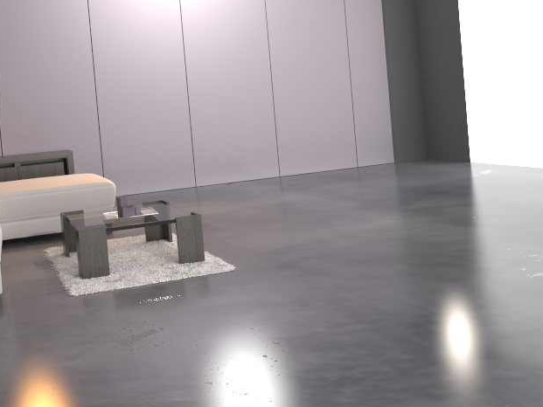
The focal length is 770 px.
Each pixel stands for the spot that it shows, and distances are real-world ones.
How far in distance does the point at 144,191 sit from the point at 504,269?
16.9ft

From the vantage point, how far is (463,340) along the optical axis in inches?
113

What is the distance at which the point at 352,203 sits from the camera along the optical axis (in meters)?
6.35

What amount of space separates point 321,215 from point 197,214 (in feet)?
5.34

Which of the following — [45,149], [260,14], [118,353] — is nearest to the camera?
[118,353]

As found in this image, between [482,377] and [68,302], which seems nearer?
[482,377]

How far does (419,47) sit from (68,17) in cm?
423

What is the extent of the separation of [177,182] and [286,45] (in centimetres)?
201

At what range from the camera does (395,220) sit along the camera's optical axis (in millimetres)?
5420

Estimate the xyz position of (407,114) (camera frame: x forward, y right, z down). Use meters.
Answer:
(9.45, 1.66, -1.08)

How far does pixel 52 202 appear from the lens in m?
5.62

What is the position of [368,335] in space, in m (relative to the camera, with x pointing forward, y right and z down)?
(2.99, 0.36, 0.49)

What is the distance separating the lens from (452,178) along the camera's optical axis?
7.47 m

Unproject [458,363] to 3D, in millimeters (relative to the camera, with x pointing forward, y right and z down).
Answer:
(2633, 610, 519)

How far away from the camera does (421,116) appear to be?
31.2 feet

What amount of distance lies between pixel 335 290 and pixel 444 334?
2.68 ft

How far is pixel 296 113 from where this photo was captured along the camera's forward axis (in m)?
8.89

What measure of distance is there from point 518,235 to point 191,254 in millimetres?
1903

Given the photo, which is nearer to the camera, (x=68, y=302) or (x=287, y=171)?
(x=68, y=302)

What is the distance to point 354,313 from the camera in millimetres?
3294

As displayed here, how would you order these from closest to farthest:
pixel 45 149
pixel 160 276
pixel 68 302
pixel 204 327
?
pixel 204 327, pixel 68 302, pixel 160 276, pixel 45 149

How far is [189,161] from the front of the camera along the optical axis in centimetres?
847

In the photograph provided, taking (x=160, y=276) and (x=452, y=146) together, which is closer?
(x=160, y=276)
